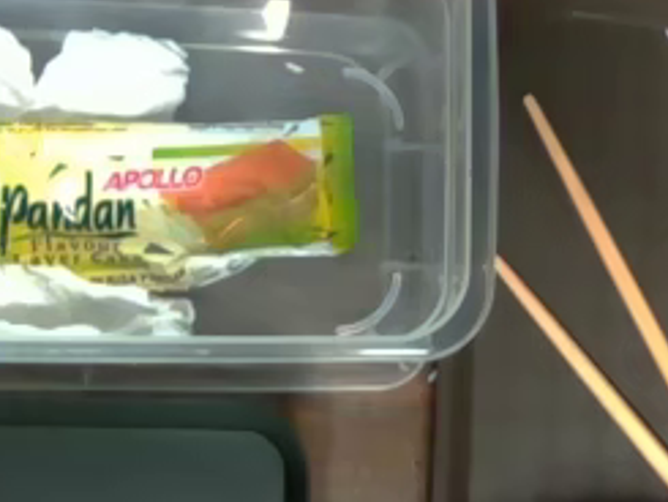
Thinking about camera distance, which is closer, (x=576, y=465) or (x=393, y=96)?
(x=576, y=465)

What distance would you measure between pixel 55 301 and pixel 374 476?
0.122 m

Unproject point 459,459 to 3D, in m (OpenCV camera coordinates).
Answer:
(0.046, 0.075, 0.313)

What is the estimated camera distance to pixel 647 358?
0.320 metres

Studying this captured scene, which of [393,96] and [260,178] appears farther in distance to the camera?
[393,96]

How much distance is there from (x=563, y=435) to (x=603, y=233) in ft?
0.257

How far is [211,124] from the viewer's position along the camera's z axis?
0.334 meters

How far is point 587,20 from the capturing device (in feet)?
1.144

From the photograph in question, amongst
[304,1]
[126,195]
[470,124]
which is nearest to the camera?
[470,124]

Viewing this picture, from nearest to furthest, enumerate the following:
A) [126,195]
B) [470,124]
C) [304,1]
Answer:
[470,124]
[126,195]
[304,1]

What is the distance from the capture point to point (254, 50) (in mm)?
339

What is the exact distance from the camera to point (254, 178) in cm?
30.7

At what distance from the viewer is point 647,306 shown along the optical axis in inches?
12.76

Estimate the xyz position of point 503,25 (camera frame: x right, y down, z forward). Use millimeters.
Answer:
(67, -88, 348)

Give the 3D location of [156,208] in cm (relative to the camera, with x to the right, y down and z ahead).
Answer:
(-5.6, -1.3, 30.0)

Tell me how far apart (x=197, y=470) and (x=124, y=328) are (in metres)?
0.058

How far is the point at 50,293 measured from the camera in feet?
0.963

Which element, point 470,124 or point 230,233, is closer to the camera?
point 470,124

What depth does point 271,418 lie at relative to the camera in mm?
317

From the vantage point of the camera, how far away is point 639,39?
347 mm

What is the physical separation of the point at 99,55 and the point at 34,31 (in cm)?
4.1

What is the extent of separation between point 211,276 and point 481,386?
103mm

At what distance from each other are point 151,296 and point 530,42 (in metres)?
0.174
